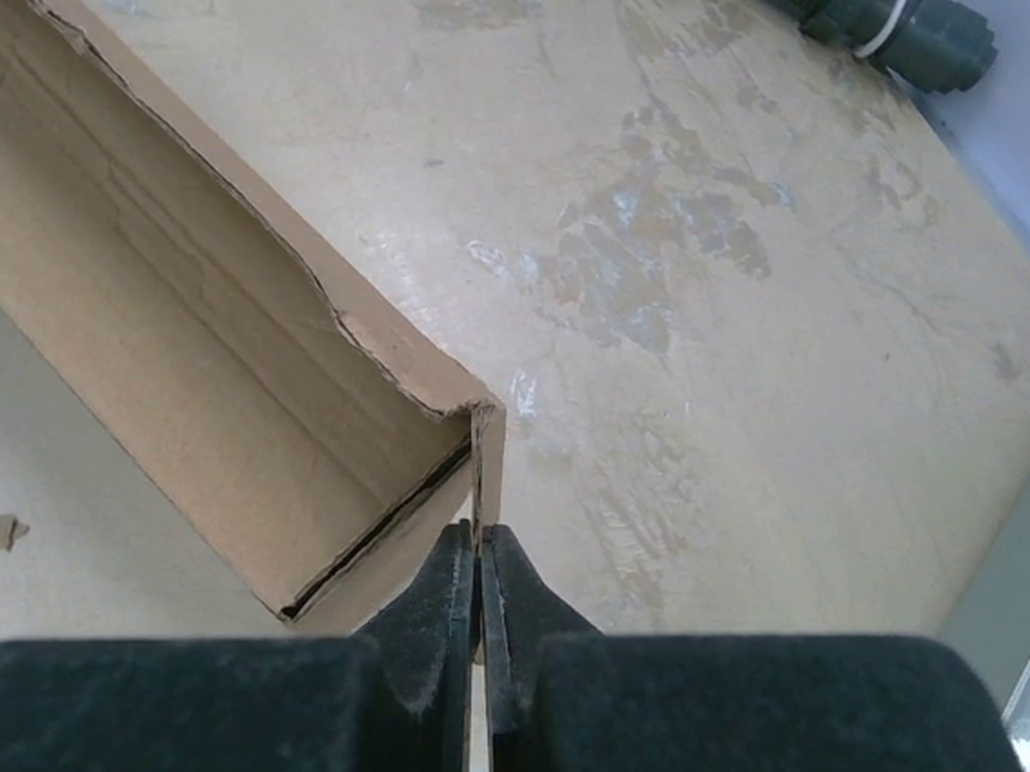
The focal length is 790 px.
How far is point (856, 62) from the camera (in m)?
0.526
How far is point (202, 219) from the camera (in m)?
0.170
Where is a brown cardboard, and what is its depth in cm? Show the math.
Position in the image: (290, 410)
Edge pixels: (6, 308), (205, 127)
Span in the image = √((205 − 6)² + (308 − 127)²) = 269 px
Actual span ≈ 5.8 cm
Depth = focal length × actual span ÷ span in the image = 790 × 5.8 ÷ 269 = 17.0 cm
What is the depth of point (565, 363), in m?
0.394
